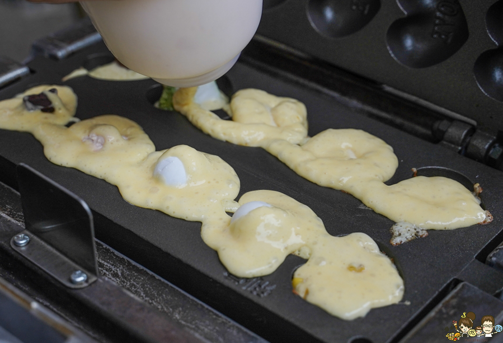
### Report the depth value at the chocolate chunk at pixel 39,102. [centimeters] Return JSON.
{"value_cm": 46.9}

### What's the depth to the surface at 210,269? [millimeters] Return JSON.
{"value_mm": 379}

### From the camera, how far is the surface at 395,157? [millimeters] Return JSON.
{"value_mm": 446}

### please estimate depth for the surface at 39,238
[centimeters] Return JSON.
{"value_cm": 39.3}

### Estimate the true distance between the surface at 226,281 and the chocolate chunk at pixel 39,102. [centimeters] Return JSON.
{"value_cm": 17.0}

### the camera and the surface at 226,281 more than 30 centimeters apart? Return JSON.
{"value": true}

